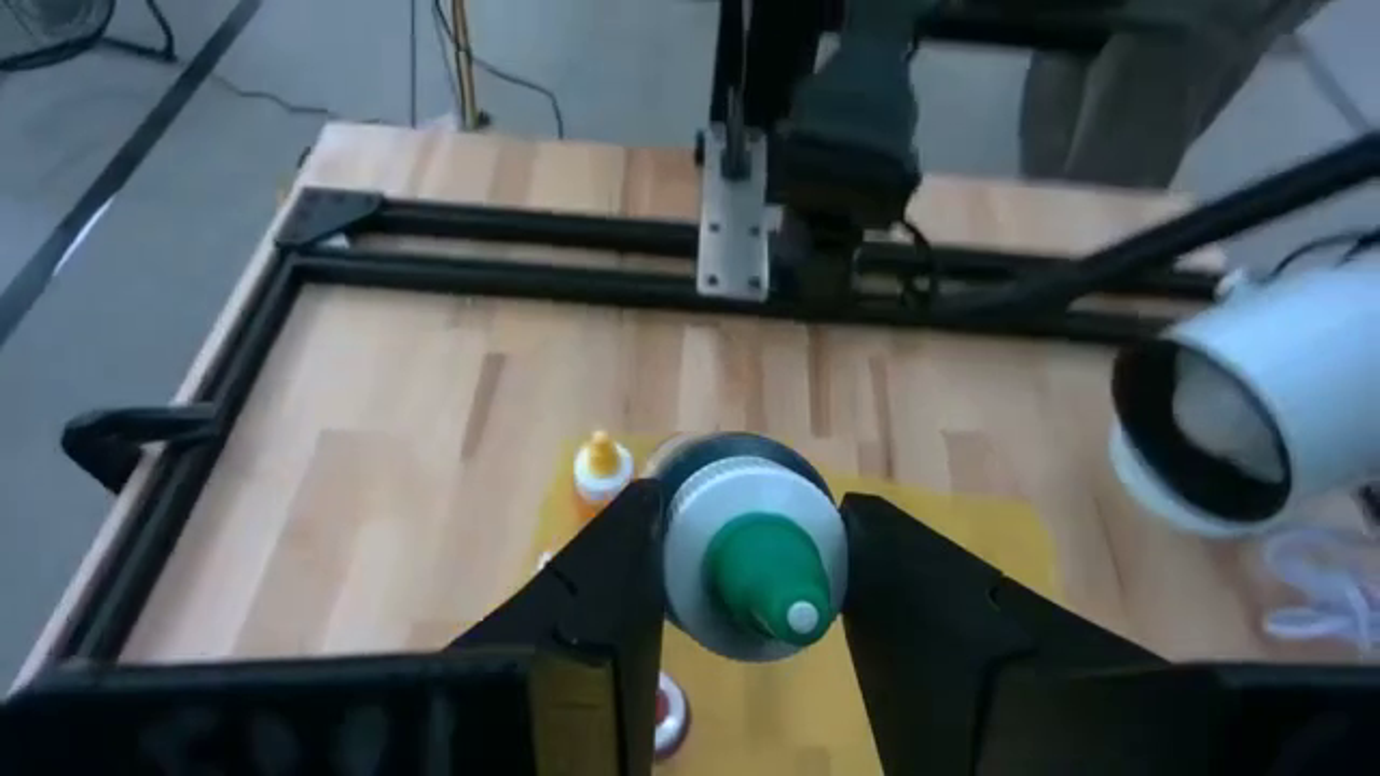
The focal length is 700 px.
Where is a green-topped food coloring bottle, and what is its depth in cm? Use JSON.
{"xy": [751, 548], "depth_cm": 8.7}
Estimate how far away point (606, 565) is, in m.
0.075
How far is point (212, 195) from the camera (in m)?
1.732
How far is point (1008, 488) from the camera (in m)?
0.441
